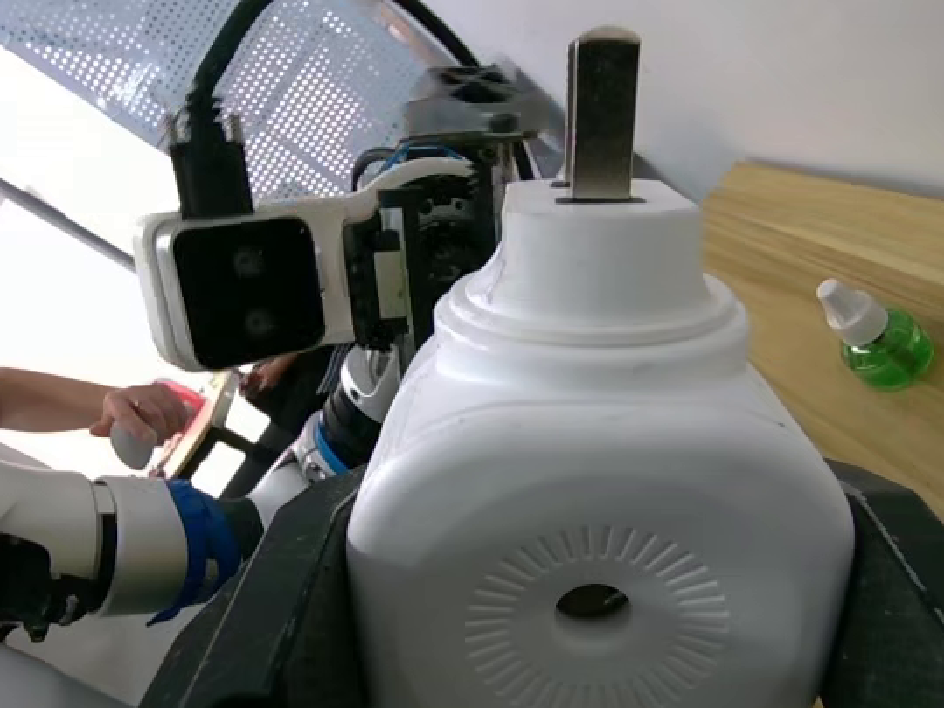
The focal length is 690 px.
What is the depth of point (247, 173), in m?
0.187
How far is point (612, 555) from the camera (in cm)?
7.3
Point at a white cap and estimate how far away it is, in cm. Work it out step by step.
Location: (857, 317)
Edge pixels: (821, 283), (877, 338)
Apparent size = √((877 − 821)² + (338 − 283)²) = 78 px
Actual size ≈ 4.6 cm
Depth = focal length × actual size / apparent size = 690 × 4.6 / 78 = 40.7 cm
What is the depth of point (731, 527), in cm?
7.0
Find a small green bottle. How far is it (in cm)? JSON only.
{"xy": [888, 348], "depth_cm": 39.8}
